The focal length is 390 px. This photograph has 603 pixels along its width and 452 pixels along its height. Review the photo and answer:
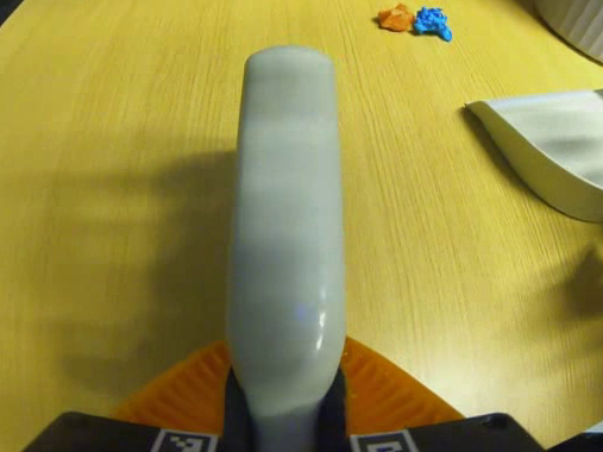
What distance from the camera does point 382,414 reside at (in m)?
0.095

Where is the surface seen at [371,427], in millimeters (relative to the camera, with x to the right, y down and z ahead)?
(19, 63, 89)

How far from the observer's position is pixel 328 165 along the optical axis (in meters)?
0.121

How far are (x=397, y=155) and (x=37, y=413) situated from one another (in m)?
0.318

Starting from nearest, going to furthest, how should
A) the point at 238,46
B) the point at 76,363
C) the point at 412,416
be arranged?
the point at 412,416 < the point at 76,363 < the point at 238,46

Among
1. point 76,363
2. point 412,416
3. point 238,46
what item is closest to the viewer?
point 412,416

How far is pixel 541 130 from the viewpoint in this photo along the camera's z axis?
285mm

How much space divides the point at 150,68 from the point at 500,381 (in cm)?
38.3

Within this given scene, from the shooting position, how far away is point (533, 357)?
205 mm

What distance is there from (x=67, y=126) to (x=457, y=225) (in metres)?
0.308

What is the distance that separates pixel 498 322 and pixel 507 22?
16.38 inches

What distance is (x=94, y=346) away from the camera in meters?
0.191

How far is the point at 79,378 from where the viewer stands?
181mm

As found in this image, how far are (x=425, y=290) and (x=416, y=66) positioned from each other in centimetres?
23.3

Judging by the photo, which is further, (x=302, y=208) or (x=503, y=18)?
(x=503, y=18)

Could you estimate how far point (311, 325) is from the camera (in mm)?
106

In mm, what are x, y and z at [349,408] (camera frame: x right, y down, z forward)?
(14, 61, 98)

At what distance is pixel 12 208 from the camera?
22.0 centimetres

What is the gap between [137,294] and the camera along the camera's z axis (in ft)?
0.684

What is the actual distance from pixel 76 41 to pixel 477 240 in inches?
16.68

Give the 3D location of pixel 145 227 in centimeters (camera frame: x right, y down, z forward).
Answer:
(-9.8, 0.4, 22.7)

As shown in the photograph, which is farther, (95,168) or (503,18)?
(503,18)

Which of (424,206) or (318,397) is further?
(424,206)
